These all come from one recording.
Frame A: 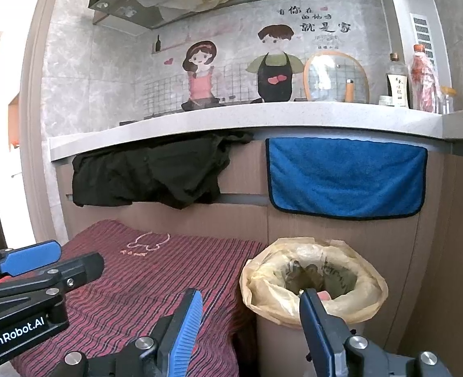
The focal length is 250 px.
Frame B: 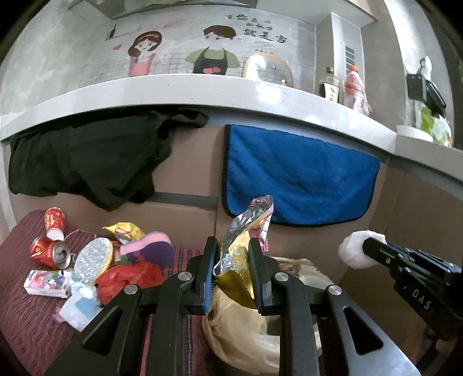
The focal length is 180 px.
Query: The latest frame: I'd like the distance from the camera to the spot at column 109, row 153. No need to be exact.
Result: approximately 25 centimeters
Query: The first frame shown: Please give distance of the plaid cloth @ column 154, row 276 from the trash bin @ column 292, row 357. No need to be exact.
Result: approximately 32 centimeters
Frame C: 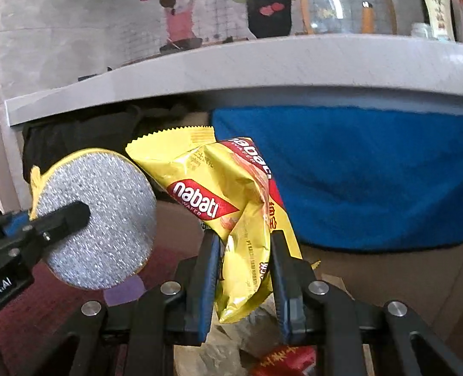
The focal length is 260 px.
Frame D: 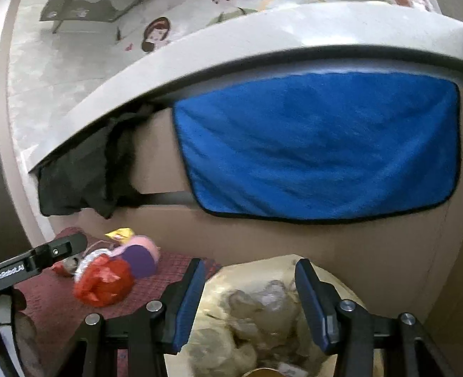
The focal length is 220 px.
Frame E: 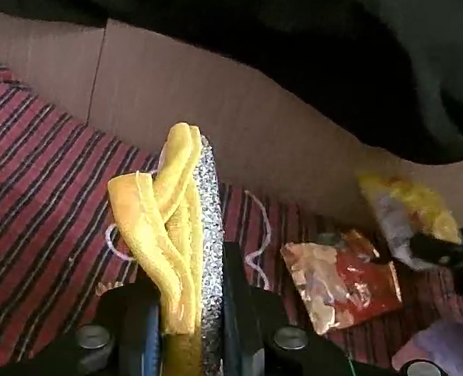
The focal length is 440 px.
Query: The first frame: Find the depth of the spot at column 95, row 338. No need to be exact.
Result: approximately 29 centimeters
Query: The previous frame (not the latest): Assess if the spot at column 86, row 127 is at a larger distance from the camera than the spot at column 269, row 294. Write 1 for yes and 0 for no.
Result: 1
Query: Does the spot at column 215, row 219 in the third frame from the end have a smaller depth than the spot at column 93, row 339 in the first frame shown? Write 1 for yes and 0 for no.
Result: 1
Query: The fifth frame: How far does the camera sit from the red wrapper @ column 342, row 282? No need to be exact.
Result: approximately 28 centimeters
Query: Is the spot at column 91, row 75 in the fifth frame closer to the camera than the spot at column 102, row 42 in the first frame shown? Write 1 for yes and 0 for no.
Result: 1
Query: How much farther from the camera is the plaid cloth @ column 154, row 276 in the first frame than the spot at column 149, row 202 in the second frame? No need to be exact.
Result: 15 centimeters
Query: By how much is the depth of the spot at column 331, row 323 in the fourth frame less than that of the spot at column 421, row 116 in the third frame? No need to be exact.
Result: 15 centimeters
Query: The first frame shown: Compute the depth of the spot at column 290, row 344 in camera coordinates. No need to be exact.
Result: approximately 35 centimeters
